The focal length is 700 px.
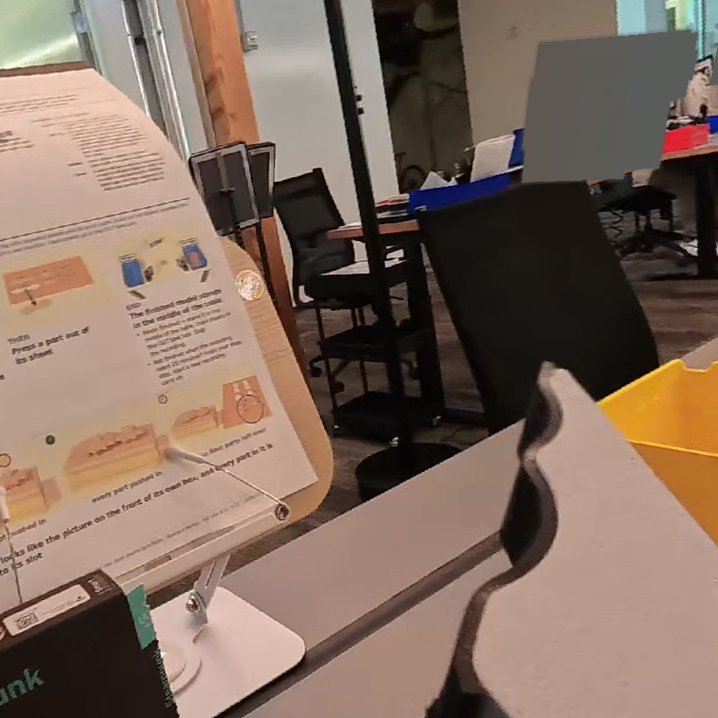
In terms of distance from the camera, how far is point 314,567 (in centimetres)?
68.5

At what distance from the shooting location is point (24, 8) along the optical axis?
399.3 cm

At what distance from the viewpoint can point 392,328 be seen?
2414 millimetres

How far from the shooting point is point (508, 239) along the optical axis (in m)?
1.252

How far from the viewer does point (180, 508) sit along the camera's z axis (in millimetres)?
469

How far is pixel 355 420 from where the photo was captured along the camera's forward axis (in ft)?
9.526

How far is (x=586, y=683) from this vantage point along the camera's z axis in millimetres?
74
